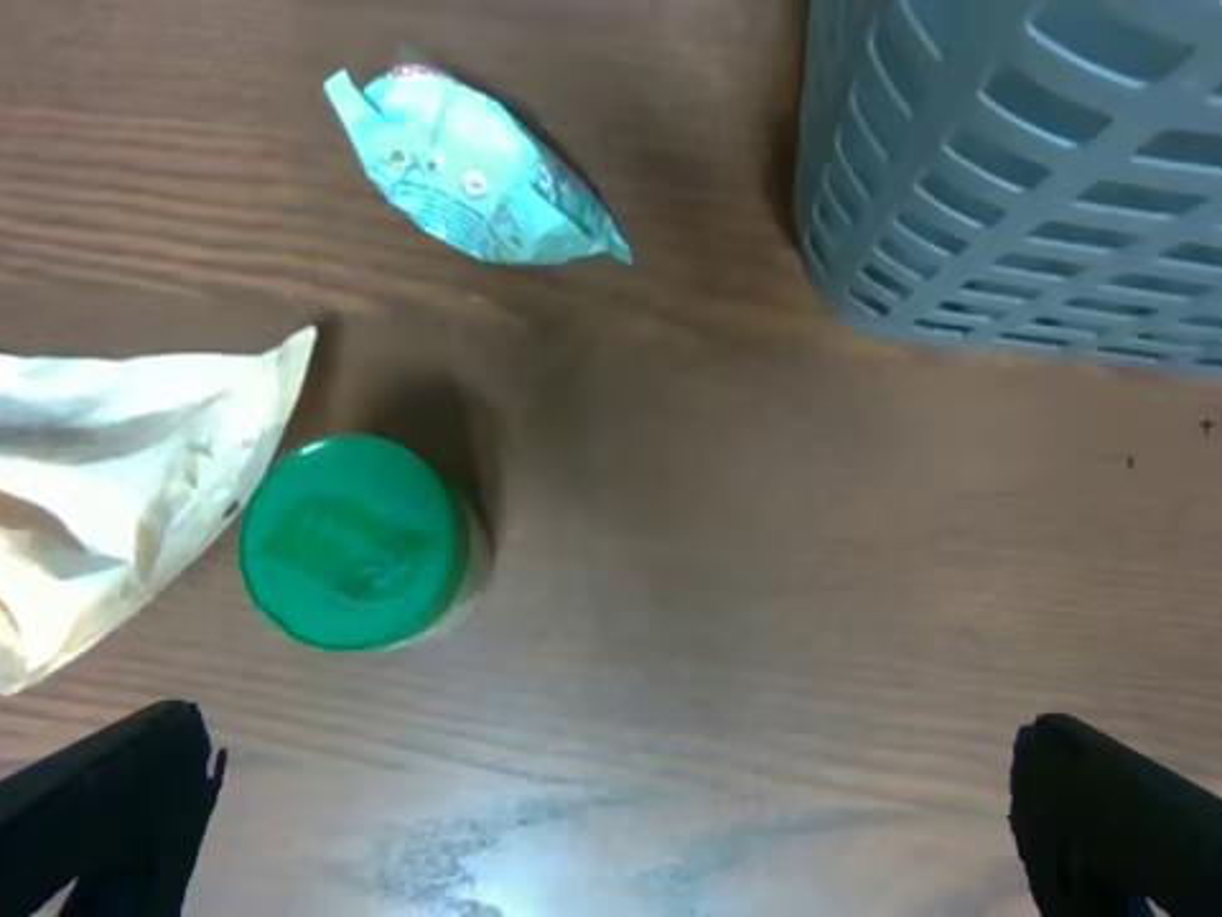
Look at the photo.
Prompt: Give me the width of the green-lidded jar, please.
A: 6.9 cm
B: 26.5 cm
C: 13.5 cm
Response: A

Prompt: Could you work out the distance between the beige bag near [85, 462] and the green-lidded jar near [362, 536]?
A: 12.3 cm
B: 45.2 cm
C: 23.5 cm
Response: A

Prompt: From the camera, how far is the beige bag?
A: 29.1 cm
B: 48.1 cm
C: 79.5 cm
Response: A

